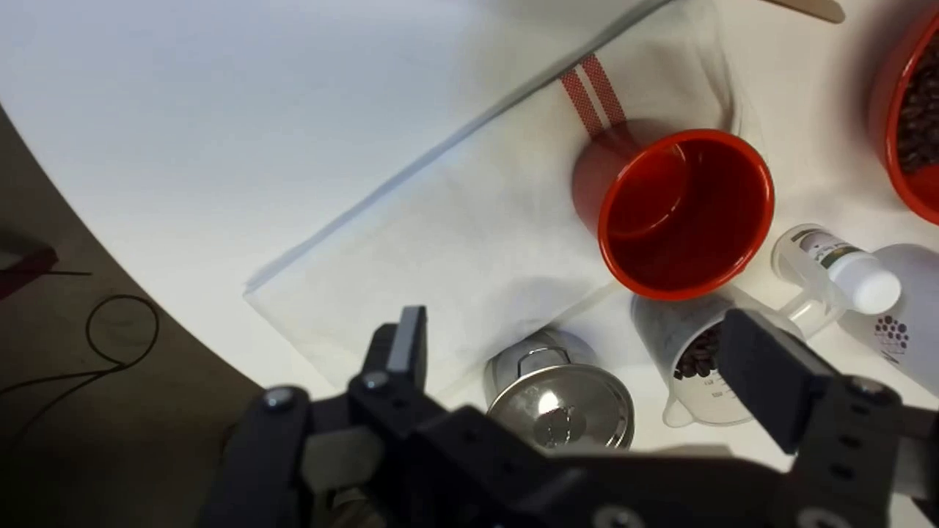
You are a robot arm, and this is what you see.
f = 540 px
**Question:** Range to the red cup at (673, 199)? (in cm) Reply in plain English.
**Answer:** The depth is 35.0 centimeters.

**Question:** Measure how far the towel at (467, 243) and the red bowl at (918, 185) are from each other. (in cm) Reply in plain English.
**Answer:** Just about 28.0 centimeters.

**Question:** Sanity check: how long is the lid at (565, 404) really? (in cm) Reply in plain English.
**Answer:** It comes to about 9.4 centimeters.

